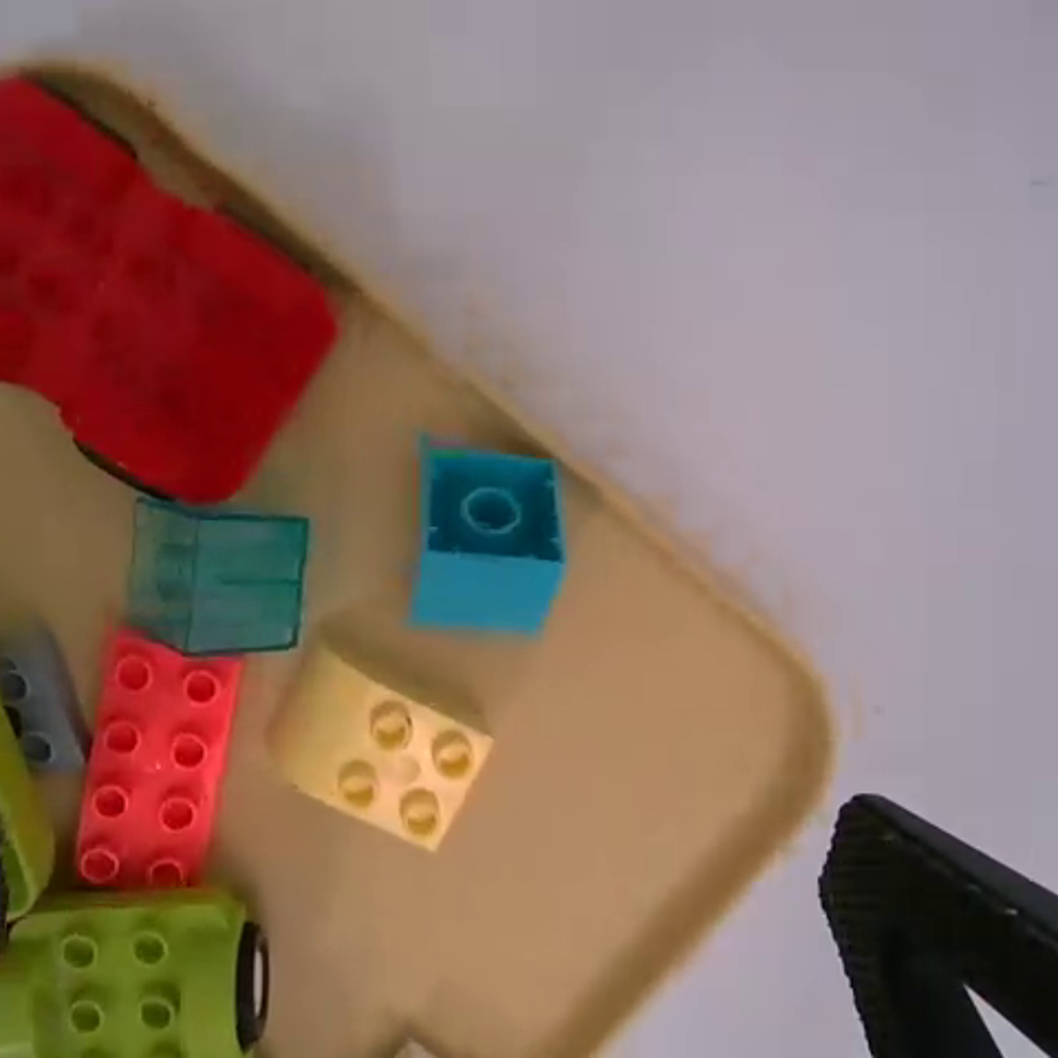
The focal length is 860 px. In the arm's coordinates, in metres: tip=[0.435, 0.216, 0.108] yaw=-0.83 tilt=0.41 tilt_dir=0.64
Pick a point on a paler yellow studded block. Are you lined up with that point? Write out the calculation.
Paler yellow studded block: at (362, 743)
Where the gripper would land: (394, 650)
Gap right in the picture ≈ -0.008 m
Gap up in the picture ≈ -0.019 m
Picture right, in the arm's axes = (cos(yaw), sin(yaw)) = (cos(-0.83), sin(-0.83)) = (0.675, -0.738)
Picture up, in the arm's axes = (-sin(yaw), cos(yaw)) = (0.738, 0.675)
Move = gap right × picture right + gap up × picture up = -0.008 × (0.675, -0.738) + (-0.019) × (0.738, 0.675) = (-0.019, -0.007) m
Goal = tip + move = (0.435, 0.216) + (-0.019, -0.007) = (0.416, 0.209) m
Length of the move = √((-0.019)² + (-0.007)²) = 0.02025 m
Lined up (within 0.02 m)? 0.02025 ≥ 0.02, so no
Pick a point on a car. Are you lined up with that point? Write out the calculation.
Car: at (25, 254)
Where the gripper would land: (394, 650)
Gap right in the picture ≈ -0.080 m
Gap up in the picture ≈ 0.092 m
Picture right, in the arm's axes = (cos(yaw), sin(yaw)) = (cos(-0.83), sin(-0.83)) = (0.675, -0.738)
Picture up, in the arm's axes = (-sin(yaw), cos(yaw)) = (0.738, 0.675)
Move = gap right × picture right + gap up × picture up = -0.080 × (0.675, -0.738) + 0.092 × (0.738, 0.675) = (0.014, 0.121) m
Goal = tip + move = (0.435, 0.216) + (0.014, 0.121) = (0.449, 0.337) m
Length of the move = √(0.014² + 0.121²) = 0.122 m
Lined up (within 0.02 m)? 0.122 ≥ 0.02, so no
